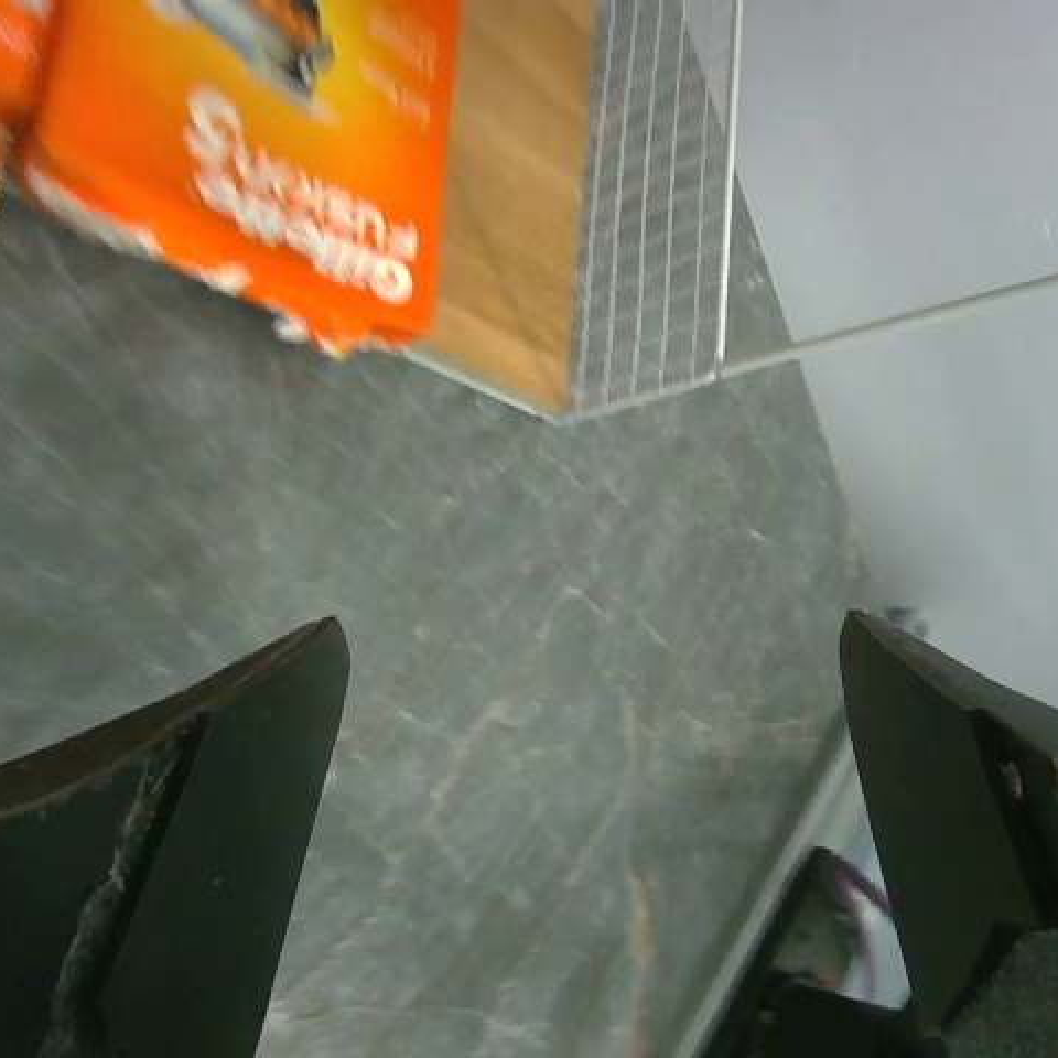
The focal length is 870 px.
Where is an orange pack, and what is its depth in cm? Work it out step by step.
Pixel: (252, 142)
Edge pixels: (27, 145), (444, 181)
Apparent size = √((444 − 27)² + (181 − 145)²) = 419 px
Real size ≈ 10.8 cm
Depth = focal length × real size ÷ apparent size = 870 × 10.8 ÷ 419 = 22.4 cm
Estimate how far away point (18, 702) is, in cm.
19.0
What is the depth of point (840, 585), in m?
0.515
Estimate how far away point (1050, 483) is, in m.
0.507
